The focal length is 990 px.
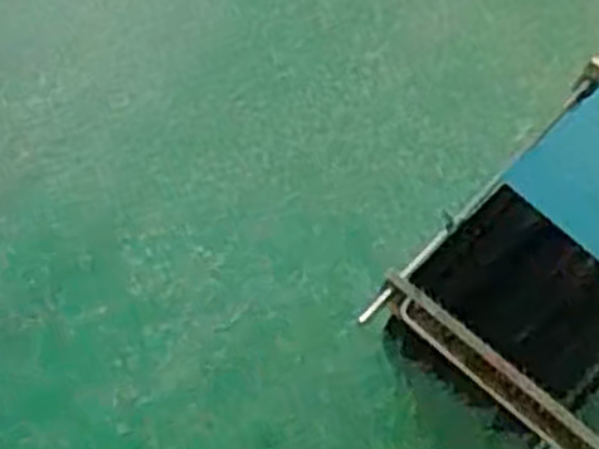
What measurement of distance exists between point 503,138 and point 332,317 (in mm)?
484

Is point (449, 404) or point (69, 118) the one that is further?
point (69, 118)

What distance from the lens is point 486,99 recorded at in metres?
1.898

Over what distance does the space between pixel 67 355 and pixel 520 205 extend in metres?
0.741

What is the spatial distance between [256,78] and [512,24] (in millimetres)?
507

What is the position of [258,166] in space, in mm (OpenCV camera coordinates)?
(-75, -105, 1793)

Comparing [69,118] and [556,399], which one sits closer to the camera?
[556,399]

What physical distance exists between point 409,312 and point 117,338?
1.563 feet

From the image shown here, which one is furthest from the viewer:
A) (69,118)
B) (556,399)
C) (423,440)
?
(69,118)

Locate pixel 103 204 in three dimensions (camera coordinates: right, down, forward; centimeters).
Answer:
(-34.8, -3.5, 173.3)

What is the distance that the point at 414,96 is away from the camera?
6.139 ft

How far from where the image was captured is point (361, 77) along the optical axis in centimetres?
189.2

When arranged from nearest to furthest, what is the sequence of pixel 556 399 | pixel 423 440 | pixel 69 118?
pixel 556 399 → pixel 423 440 → pixel 69 118

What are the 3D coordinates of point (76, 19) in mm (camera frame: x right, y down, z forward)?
(-446, -410, 1915)

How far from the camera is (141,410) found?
1549 millimetres

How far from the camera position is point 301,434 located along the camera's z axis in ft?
5.159

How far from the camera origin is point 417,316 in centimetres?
145.5

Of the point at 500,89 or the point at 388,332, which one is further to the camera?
the point at 500,89

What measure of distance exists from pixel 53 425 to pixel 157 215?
0.416 metres

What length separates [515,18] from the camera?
6.424 ft

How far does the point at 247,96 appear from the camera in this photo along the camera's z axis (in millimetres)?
1870

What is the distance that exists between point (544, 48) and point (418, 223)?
462 millimetres

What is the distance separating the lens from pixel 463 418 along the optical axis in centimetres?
159.6
